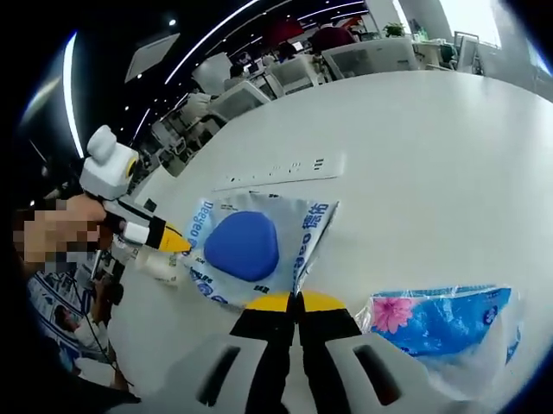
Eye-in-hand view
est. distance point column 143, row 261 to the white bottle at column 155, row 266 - 0.9 in
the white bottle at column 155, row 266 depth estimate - 8.5 in
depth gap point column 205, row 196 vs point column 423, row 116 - 6.9 in
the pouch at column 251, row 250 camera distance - 7.0 in
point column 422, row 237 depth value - 5.8 in
